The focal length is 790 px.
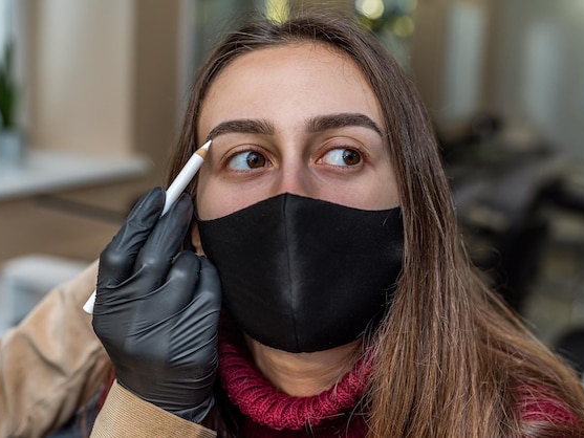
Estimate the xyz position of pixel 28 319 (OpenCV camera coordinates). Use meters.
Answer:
(-0.39, 0.15, 1.15)

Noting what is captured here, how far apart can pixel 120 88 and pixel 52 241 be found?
0.65m

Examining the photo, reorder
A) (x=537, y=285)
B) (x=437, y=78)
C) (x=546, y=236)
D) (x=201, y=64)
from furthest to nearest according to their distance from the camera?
(x=437, y=78) → (x=537, y=285) → (x=546, y=236) → (x=201, y=64)

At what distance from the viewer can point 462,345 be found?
0.92 metres

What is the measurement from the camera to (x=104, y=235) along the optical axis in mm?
2849

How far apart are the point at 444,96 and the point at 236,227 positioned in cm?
537

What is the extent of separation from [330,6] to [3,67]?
6.39 feet

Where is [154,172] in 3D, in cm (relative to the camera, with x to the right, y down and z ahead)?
(-57, -19, 324)

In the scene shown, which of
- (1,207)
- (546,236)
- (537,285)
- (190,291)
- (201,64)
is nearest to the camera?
(190,291)

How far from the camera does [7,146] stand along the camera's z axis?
2.75m

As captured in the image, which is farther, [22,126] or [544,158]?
[544,158]

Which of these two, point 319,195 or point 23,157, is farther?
point 23,157

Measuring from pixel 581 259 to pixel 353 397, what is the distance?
5365 mm

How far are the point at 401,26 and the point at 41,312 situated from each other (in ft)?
13.9

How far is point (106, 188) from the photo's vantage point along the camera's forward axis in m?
3.03

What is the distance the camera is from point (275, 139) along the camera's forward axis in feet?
2.96

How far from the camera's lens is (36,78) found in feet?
10.2

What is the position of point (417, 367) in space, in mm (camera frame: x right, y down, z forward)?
(143, 169, 900)

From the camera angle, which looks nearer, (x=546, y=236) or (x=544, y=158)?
(x=546, y=236)

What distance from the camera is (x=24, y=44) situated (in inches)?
119

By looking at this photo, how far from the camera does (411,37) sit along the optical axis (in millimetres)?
5235

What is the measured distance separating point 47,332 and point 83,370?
0.26 feet

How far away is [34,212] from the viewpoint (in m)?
2.77
